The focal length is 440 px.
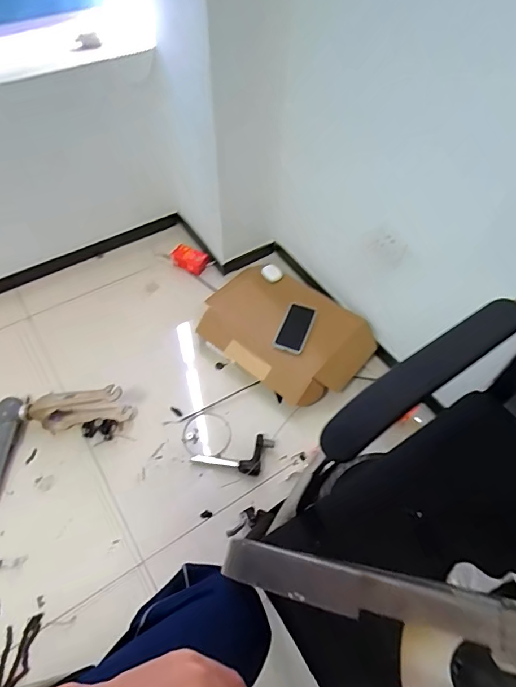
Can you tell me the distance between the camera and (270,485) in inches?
41.19

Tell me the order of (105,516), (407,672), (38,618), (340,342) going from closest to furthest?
(407,672)
(38,618)
(105,516)
(340,342)

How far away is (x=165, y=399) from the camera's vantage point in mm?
1509

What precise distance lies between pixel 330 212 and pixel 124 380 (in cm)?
88.6

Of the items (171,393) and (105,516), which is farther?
(171,393)

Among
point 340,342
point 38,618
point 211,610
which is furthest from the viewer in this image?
point 340,342

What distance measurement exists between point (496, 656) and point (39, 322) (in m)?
1.365

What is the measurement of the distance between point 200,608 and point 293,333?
762mm

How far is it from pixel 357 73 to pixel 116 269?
35.05 inches

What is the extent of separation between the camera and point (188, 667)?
0.982 feet

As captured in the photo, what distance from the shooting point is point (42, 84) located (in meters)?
1.052

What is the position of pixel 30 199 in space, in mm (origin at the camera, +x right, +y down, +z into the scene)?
(-587, -370, 1132)

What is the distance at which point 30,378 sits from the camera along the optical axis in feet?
4.362

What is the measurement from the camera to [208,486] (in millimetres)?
1027

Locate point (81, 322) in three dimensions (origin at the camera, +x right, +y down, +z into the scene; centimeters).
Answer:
(-54.6, -6.6, 136.1)

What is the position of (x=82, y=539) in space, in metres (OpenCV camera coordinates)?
(-0.383, 0.427, 0.956)

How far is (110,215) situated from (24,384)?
1.871 ft

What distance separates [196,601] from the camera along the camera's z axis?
1.616ft

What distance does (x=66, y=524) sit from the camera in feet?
3.203

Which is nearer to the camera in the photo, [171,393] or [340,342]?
[340,342]

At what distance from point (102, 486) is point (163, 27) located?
1173 mm

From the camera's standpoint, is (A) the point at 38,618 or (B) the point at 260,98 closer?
(A) the point at 38,618

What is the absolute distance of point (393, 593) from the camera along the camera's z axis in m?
0.281
